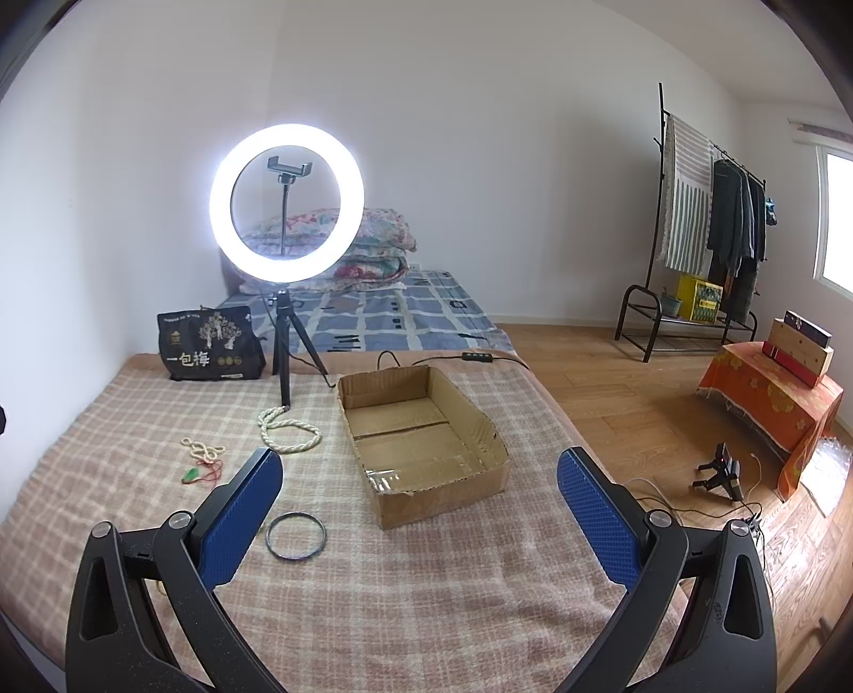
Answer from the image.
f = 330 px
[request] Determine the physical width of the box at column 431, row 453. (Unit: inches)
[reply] 7.3 inches
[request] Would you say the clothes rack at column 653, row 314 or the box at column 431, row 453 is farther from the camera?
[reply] the clothes rack
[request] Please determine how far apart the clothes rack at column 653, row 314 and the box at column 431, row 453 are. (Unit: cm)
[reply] 175.7 centimetres
